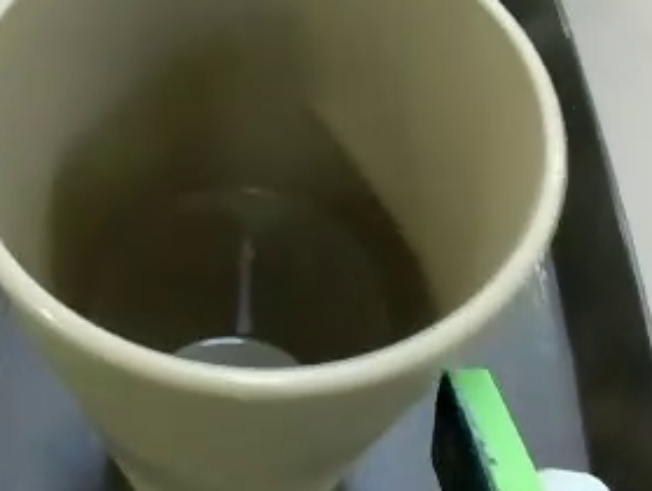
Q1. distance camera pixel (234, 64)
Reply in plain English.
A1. About 0.154 meters from the camera.

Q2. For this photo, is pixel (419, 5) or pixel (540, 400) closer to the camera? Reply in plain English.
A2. Pixel (419, 5), by the look of it.

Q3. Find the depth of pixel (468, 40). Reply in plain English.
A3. 0.126 meters.

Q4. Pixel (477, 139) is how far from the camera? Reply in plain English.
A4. 0.128 meters.

